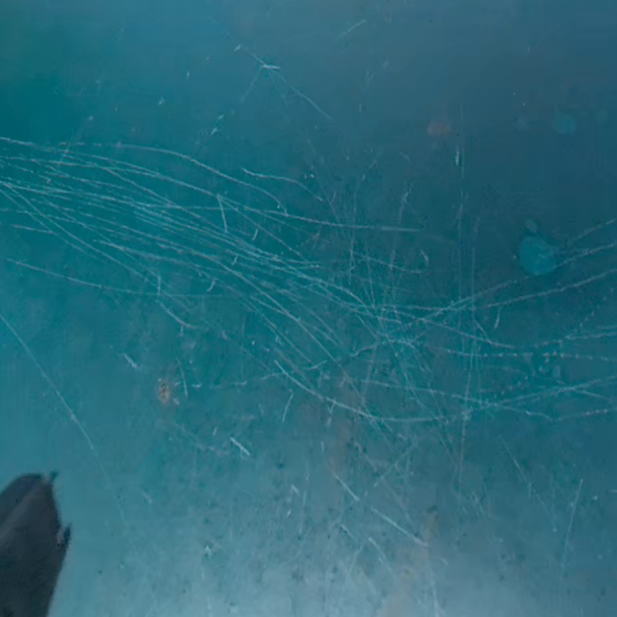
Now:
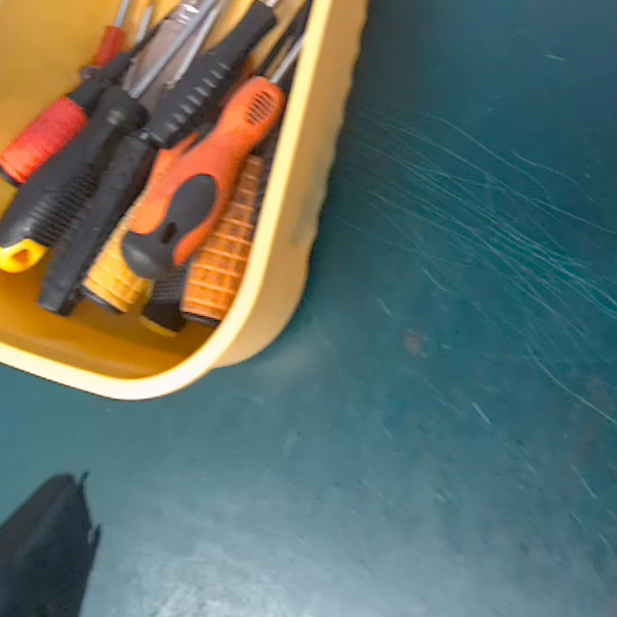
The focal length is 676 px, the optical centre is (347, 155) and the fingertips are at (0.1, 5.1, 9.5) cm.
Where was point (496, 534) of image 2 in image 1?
[268, 570]
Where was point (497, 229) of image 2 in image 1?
[235, 250]
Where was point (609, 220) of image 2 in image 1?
[338, 214]
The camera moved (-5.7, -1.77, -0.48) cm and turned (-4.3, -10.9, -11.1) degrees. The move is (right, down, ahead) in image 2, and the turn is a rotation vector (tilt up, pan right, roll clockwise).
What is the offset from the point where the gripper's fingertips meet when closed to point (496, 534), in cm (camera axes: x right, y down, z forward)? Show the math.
Match in image 1: (268, 570)
Lens distortion: small
With the camera's turn undone = (268, 570) rotated by (4.3, 10.9, 11.1) degrees = (327, 489)
Shift in x = 327 − 496 = -169 px
Pixels from centre = 327 − 347 = -20 px
Depth = (focal length × move right − pixels from centre × move ahead) / shift = (676 × (-5.7) − (-20) × (-0.48)) / (-169) = (-3853.2 − 9.6) / (-169) = -3862.8 / (-169) = 22.9 cm
Right of the camera ≈ 5.0 cm
Down from the camera ≈ 12.0 cm
Offset = (right, down, depth) − fingertips = (5.0, 12.0, 22.9) − (0.1, 5.1, 9.5) = (4.9, 6.9, 13.4) cm
If I closed now, would that point be between the fingertips? no
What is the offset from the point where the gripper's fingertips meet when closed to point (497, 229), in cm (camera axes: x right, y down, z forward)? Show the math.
Match in image 1: (235, 250)
Lens distortion: small
With the camera's turn undone = (235, 250) rotated by (4.3, 10.9, 11.1) degrees = (353, 187)
Shift in x = 353 − 497 = -144 px
Pixels from centre = 353 − 347 = 6 px
Depth = (focal length × move right − pixels from centre × move ahead) / shift = (676 × (-5.7) − 6 × (-0.48)) / (-144) = (-3853.2 − (-2.88)) / (-144) = -3850.32 / (-144) = 26.7 cm
Right of the camera ≈ 5.9 cm
Down from the camera ≈ 2.7 cm
Offset = (right, down, depth) − fingertips = (5.9, 2.7, 26.7) − (0.1, 5.1, 9.5) = (5.8, -2.4, 17.2) cm
If I closed now, would that point be between the fingertips? no
